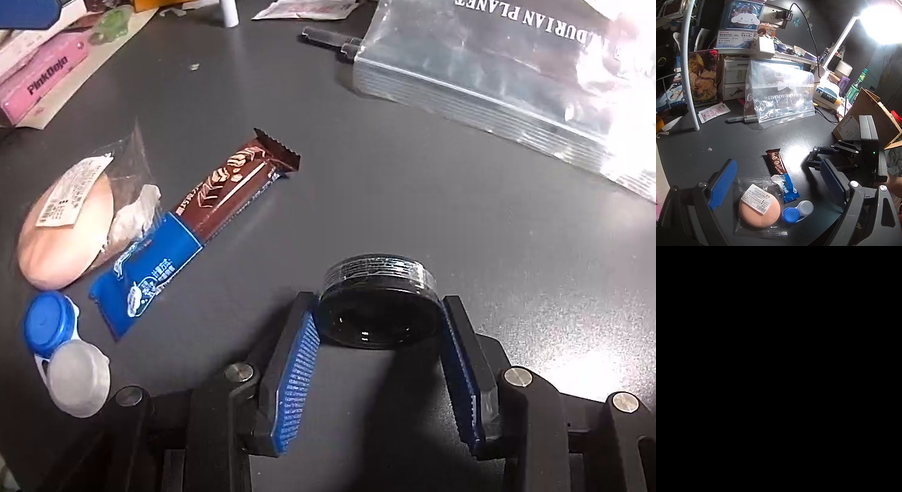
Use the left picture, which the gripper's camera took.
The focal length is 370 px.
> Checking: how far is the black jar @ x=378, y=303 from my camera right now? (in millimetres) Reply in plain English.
The z-distance from the camera to the black jar @ x=378, y=303 is 107 mm.
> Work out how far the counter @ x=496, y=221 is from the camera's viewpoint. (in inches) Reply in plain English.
The depth of the counter @ x=496, y=221 is 6.3 in.
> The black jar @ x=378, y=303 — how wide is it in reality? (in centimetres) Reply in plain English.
The black jar @ x=378, y=303 is roughly 3.5 cm across.
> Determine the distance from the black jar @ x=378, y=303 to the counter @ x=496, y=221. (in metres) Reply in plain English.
Taking depth into account, the black jar @ x=378, y=303 and the counter @ x=496, y=221 are 0.077 m apart.
